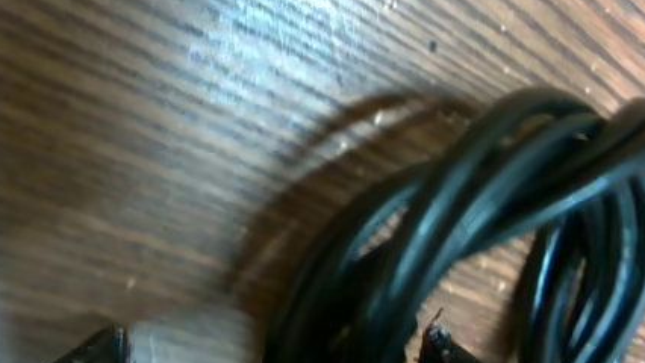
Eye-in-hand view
- Check which of the point at (462, 35) and the point at (447, 203) is farther from the camera.
- the point at (462, 35)
- Check which of the point at (568, 313) and the point at (243, 226) is farther from the camera.
- the point at (568, 313)
- Check which of the point at (15, 185) and the point at (500, 80) is farther from the camera.
- the point at (500, 80)
- what is distance of the point at (179, 280) to the camera
(in cm)
- 9.9 cm
- how far the point at (15, 185) from the point at (243, 226)
(in cm)
- 4.3 cm
- distance the point at (568, 313) and the point at (447, 203)
(in cm)
- 6.6 cm
- Please give distance of the point at (179, 280) from the point at (462, 35). (in cm)
- 8.1 cm
